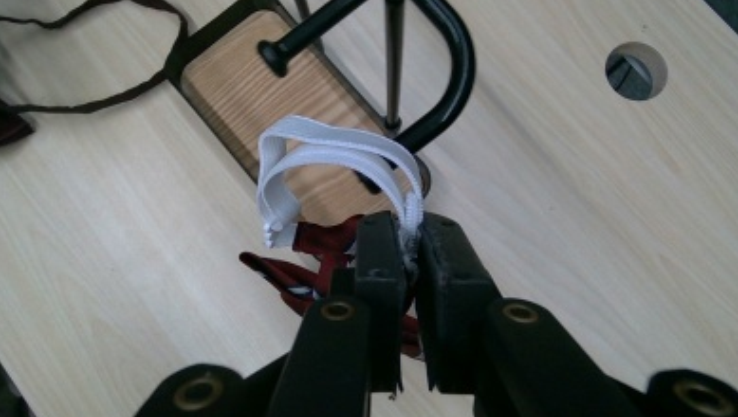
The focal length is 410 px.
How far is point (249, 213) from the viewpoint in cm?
31.2

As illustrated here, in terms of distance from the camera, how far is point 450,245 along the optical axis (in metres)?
0.090

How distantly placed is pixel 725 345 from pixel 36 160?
0.536 meters

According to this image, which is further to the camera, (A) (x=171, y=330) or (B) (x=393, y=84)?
(A) (x=171, y=330)

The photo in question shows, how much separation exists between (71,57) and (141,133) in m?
0.088

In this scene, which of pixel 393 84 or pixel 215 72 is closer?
pixel 393 84

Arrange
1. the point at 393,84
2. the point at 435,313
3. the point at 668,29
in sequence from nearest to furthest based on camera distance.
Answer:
1. the point at 435,313
2. the point at 393,84
3. the point at 668,29

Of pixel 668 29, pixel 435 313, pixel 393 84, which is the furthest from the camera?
pixel 668 29

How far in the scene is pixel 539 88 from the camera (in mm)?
328

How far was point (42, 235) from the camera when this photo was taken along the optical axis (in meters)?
0.307

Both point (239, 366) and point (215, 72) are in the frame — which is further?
point (215, 72)

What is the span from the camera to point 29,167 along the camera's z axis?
314 mm

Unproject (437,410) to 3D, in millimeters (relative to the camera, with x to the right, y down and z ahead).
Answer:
(49, 145, 294)

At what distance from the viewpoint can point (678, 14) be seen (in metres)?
0.337

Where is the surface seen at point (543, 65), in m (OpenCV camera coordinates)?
(0.139, -0.114, 0.330)

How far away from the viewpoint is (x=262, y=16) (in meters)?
0.321

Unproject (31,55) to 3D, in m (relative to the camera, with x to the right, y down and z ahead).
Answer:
(-0.271, -0.123, 0.326)

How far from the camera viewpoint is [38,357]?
29.4cm

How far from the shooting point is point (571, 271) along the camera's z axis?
0.308 m

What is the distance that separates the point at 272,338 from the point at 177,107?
193 mm

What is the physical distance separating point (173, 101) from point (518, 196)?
0.278m

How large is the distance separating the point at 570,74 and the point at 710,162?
0.126m
